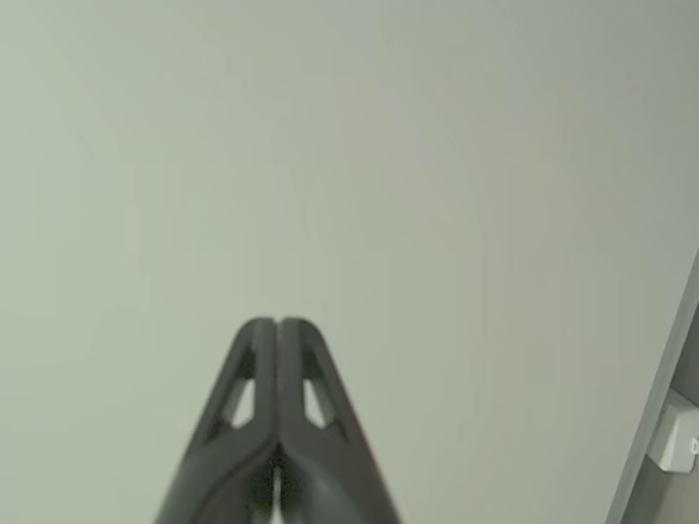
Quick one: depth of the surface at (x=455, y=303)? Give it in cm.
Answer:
Approximately 80.6 centimeters
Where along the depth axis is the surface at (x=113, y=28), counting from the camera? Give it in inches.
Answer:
Approximately 25.8 inches
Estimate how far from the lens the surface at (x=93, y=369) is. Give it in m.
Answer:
Approximately 0.823 meters
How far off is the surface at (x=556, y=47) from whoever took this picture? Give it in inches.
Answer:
Approximately 27.2 inches
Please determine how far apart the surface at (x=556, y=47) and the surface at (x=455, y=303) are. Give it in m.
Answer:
Approximately 0.291 meters
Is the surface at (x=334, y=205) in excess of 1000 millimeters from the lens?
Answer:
No
